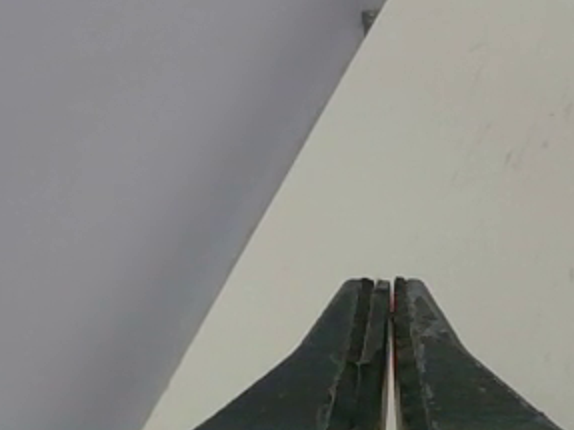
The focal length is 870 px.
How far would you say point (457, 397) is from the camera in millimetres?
89

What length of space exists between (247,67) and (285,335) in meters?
0.222

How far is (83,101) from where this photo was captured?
597 millimetres

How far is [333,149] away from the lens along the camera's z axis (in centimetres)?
64.8

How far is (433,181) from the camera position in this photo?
0.582m

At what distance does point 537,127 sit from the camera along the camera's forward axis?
0.550 metres

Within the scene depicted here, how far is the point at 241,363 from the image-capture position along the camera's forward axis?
60.5cm

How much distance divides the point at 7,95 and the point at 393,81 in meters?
0.271

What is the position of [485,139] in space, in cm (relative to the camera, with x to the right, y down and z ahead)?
(13.7, -5.3, 57.1)

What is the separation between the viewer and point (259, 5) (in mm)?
675

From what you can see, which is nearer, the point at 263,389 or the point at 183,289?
the point at 263,389

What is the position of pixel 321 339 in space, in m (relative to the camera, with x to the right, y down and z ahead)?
(0.005, 0.016, 0.111)

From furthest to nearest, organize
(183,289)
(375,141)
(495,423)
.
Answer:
1. (183,289)
2. (375,141)
3. (495,423)

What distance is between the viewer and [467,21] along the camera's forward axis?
63.1cm

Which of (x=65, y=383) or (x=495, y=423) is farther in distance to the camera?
(x=65, y=383)

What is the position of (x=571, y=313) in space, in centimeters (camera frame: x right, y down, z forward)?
(16.5, 5.6, 47.9)

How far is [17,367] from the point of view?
0.625 meters

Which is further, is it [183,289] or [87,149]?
[183,289]

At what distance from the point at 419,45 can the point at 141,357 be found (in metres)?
0.326

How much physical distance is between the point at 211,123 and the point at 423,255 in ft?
0.702

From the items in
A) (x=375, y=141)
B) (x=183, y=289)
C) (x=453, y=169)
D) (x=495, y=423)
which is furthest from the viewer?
(x=183, y=289)

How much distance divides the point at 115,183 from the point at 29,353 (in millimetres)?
133

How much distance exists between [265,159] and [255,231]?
0.091 metres
